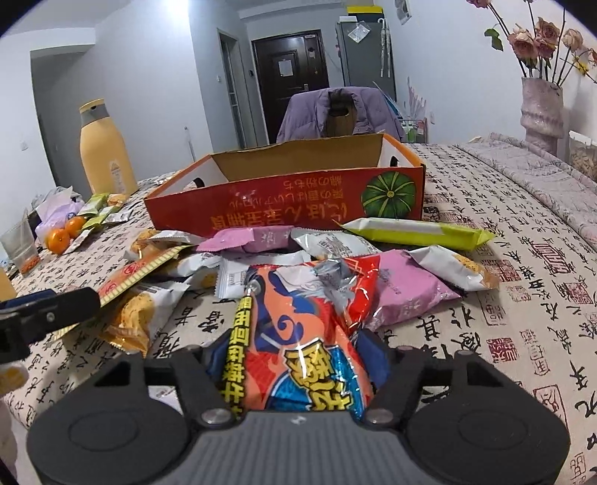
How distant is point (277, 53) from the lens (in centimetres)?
358.6

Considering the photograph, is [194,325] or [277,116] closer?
[194,325]

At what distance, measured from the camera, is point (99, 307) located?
136mm

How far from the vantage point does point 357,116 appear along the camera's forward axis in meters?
1.098

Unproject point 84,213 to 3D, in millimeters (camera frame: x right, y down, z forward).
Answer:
(-470, -124, 466)

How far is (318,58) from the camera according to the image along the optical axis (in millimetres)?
3612

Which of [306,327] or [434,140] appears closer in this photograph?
[306,327]

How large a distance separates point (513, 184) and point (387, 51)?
2.873m

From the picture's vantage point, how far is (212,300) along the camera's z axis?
0.232 meters

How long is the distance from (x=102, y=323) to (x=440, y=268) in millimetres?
282

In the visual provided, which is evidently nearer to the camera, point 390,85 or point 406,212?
point 406,212

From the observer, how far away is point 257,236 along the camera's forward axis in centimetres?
22.8

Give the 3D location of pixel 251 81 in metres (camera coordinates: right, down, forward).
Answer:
(-0.778, -3.035, 3.695)

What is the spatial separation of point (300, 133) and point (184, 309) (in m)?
1.154

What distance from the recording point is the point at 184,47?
6.350ft

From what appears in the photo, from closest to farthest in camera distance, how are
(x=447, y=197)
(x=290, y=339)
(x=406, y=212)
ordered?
(x=290, y=339) → (x=406, y=212) → (x=447, y=197)

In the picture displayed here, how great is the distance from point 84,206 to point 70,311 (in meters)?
0.550

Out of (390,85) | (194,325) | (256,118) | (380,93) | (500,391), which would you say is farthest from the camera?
(256,118)

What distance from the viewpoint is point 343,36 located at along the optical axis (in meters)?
2.150

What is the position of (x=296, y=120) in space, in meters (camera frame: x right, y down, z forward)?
(-0.012, -0.691, 1.158)

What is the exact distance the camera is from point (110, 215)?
0.493m

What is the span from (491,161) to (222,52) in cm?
364.8

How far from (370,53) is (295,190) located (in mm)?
3054
